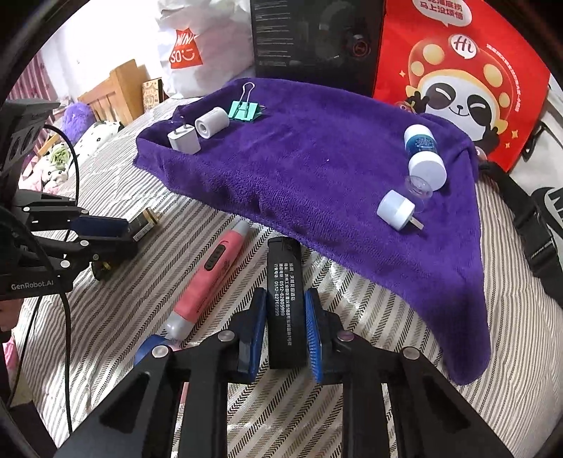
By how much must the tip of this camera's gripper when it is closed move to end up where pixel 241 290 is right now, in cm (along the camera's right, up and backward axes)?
(-2.8, 0.5, 0.0)

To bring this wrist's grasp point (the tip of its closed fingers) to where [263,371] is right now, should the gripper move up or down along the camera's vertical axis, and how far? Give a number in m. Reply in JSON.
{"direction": "down", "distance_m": 0.036}

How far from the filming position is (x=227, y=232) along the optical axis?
0.141 m

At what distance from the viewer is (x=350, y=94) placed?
0.220 meters

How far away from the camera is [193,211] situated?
0.167 metres

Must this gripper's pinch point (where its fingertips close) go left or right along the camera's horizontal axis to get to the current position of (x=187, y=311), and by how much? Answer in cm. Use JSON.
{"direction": "left", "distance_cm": 5.7}

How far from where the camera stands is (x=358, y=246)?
10.9 cm

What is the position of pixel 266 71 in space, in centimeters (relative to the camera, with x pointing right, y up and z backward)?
(-3.2, 28.7, -28.7)

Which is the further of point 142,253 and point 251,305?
point 142,253

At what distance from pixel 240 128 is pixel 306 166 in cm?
10.8

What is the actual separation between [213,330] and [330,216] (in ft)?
0.307

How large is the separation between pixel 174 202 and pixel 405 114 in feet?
0.879

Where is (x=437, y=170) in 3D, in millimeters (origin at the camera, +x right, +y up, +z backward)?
(128, 58, -143)

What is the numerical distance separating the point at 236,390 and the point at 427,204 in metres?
0.196

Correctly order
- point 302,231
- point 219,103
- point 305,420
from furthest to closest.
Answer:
1. point 219,103
2. point 302,231
3. point 305,420

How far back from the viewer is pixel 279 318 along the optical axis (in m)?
0.111

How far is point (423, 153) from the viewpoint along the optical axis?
0.147 m

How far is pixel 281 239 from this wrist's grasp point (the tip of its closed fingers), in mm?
38

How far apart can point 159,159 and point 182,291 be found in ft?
0.423

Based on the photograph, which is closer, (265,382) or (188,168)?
(265,382)

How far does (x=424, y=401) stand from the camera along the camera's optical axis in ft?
0.135

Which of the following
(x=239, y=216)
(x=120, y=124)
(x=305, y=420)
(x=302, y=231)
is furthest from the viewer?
(x=120, y=124)

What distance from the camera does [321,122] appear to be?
23.0 centimetres

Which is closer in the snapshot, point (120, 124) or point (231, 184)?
point (231, 184)

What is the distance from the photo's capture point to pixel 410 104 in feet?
0.660

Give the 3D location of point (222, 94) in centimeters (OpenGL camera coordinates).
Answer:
(-9.1, 20.5, -24.8)

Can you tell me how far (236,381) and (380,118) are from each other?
0.279 m
